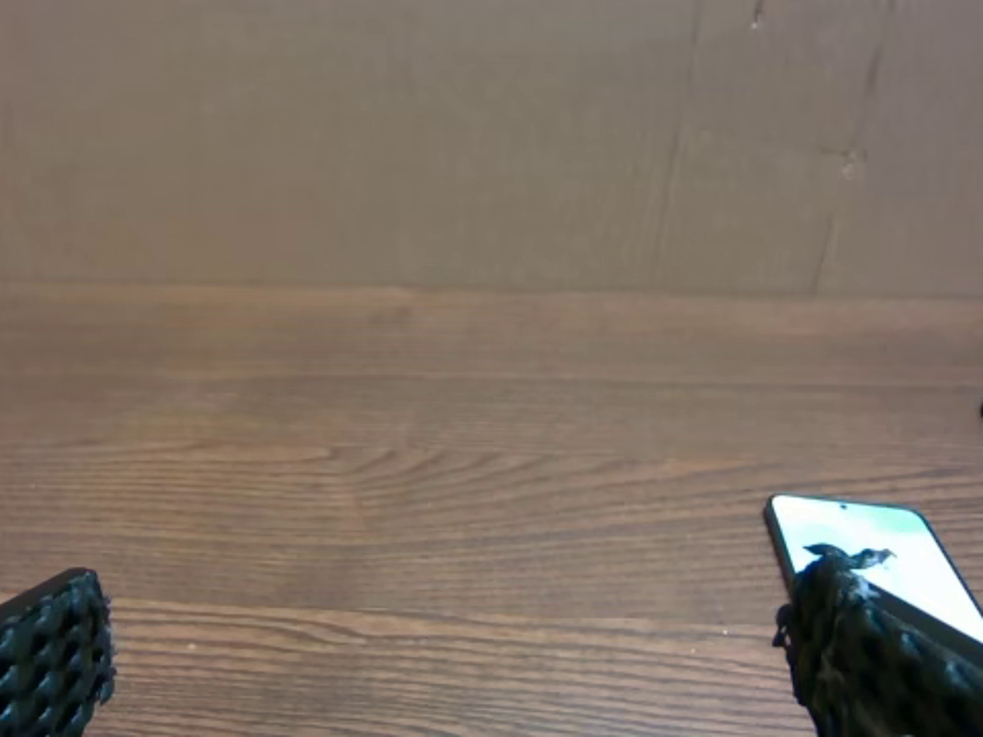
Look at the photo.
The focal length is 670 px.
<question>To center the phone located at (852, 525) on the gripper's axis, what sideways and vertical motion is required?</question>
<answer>8.4 inches to the right / 5.7 inches down</answer>
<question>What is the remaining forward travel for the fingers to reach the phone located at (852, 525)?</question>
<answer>approx. 7.7 inches</answer>
